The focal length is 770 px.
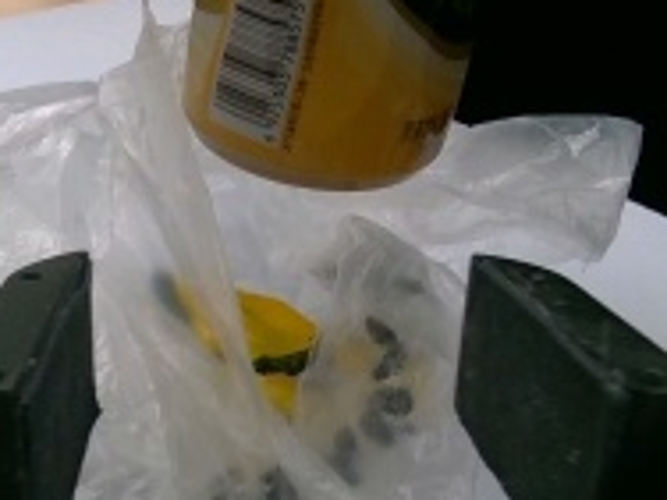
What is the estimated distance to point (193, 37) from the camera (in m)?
0.17

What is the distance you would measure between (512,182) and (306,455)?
123 mm

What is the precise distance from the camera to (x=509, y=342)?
0.10m

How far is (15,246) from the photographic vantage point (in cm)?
18.9

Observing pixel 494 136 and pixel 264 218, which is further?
pixel 494 136

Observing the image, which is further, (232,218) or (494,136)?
(494,136)

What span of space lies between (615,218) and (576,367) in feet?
0.62

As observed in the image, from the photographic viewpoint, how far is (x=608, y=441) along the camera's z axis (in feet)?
0.26

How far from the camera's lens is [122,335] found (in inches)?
7.23

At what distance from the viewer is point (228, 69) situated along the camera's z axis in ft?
0.51

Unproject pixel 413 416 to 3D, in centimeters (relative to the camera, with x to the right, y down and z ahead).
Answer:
(1.9, 4.1, 19.4)

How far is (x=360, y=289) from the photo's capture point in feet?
0.69

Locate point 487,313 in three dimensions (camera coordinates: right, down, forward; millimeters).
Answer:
(20, 9, 106)

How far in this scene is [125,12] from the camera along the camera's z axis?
481mm

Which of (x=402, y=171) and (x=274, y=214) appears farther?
(x=274, y=214)

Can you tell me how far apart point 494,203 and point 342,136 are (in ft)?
0.39

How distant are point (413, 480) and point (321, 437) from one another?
2.4 cm

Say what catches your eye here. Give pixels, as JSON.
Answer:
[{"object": "clear plastic bag", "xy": [232, 462]}]
